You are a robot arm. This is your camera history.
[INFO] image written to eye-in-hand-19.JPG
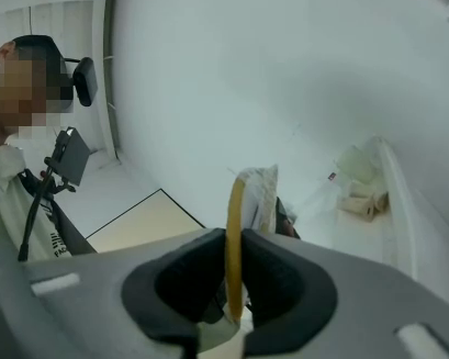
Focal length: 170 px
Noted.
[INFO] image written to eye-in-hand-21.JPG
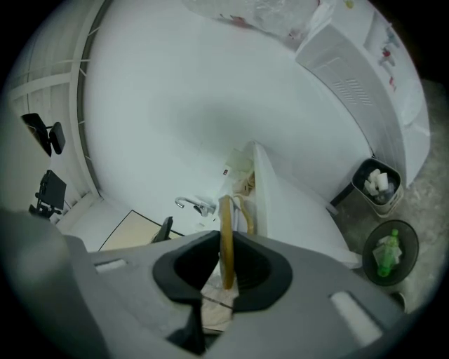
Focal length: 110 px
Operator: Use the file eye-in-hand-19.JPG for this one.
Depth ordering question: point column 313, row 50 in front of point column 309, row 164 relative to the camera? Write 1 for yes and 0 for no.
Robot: 1
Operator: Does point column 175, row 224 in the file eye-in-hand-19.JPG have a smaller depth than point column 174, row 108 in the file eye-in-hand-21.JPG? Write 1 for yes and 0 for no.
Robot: 0
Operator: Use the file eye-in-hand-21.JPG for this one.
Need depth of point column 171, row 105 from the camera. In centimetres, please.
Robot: roughly 42.8 centimetres
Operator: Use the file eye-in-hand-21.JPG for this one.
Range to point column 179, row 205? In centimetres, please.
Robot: roughly 54.9 centimetres
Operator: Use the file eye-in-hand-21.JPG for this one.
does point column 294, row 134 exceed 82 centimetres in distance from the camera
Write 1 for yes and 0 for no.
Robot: 0
